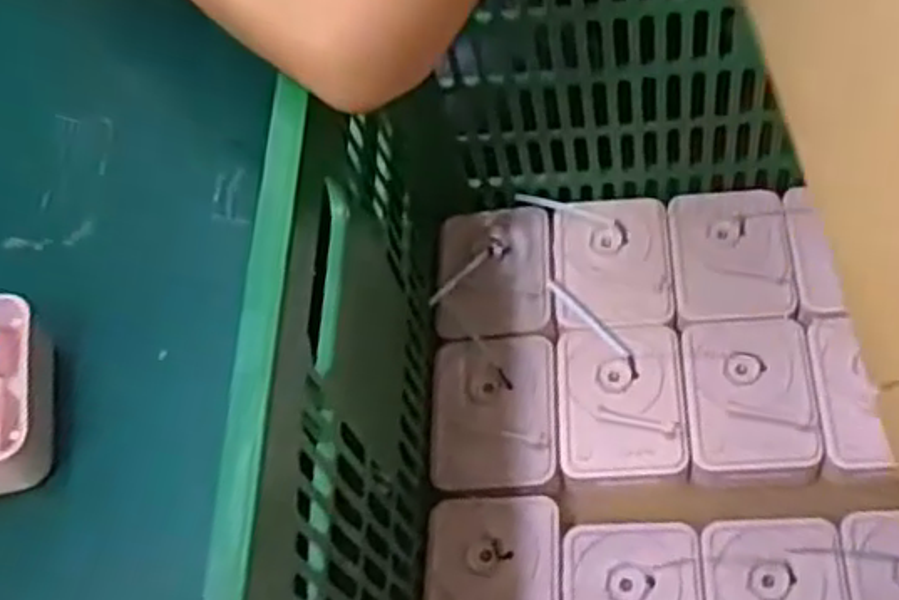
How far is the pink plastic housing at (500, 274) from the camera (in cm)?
83.6
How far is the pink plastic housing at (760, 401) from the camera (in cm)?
77.1
